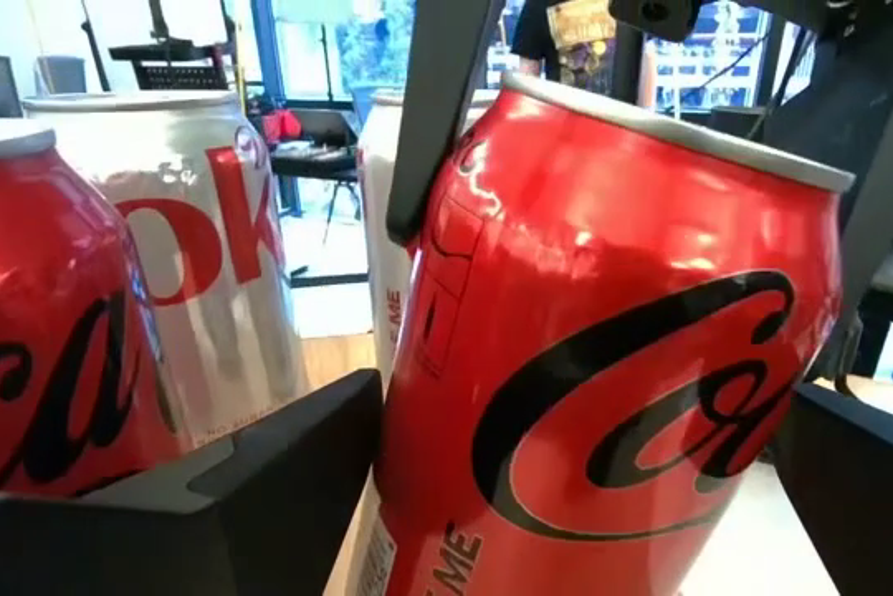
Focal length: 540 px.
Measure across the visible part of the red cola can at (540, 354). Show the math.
Physical size ~ 5.6 cm
Endpoints: (404, 327), (787, 405)
Size in pixels = sqrt((787 - 404)**2 + (405 - 327)**2) = 391 px
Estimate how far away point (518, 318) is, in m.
0.066
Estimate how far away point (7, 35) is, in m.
2.593
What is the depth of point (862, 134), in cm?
9.8
